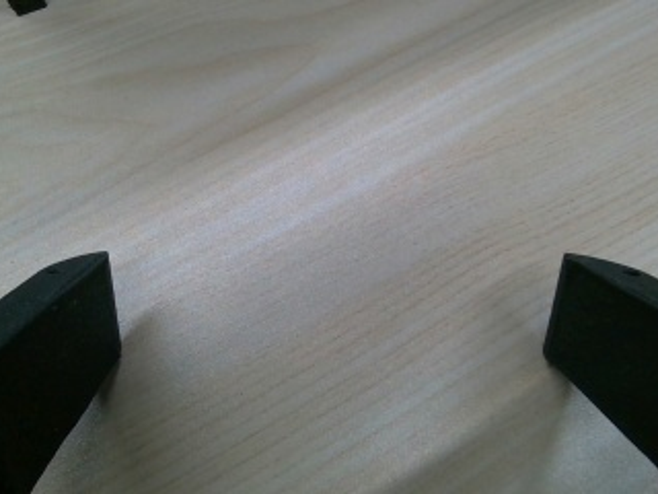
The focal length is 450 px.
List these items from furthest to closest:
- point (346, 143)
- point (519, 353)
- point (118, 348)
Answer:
point (346, 143) → point (519, 353) → point (118, 348)

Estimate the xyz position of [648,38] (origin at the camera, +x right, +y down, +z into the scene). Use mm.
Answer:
(142, -93, 211)

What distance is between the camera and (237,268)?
146 mm

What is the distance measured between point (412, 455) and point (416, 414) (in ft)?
0.036

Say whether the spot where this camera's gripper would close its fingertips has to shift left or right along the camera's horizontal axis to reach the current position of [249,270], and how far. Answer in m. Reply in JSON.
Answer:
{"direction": "left", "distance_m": 0.026}

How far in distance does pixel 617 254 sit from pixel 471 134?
66 mm

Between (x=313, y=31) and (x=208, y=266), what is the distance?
12.1 centimetres

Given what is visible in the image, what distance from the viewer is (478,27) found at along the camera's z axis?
0.208 metres

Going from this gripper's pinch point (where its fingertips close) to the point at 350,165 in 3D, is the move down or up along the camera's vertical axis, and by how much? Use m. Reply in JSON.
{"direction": "up", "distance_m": 0.038}

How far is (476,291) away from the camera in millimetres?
149

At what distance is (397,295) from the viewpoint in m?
0.146

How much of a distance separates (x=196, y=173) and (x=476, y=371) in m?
0.115

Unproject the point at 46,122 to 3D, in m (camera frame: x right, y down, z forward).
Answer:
(-0.113, -0.050, 0.168)

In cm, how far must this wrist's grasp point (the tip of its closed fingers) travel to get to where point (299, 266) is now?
3.6

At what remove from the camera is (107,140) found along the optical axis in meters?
0.166

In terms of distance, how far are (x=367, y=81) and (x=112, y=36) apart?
0.116m

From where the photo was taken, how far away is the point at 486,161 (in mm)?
173

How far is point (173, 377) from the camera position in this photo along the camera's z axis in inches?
5.08

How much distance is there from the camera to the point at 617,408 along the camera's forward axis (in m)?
0.089

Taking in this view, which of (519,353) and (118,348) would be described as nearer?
(118,348)

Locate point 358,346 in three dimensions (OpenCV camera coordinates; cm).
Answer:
(0.9, 3.0, 13.8)

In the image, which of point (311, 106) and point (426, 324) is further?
point (311, 106)

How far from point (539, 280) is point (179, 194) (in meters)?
0.126

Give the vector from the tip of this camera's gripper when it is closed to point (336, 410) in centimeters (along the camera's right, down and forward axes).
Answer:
(0.2, 4.0, 1.5)

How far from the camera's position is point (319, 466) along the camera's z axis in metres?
0.122

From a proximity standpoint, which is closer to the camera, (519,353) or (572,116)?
(519,353)

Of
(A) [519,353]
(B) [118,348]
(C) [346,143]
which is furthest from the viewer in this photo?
(C) [346,143]
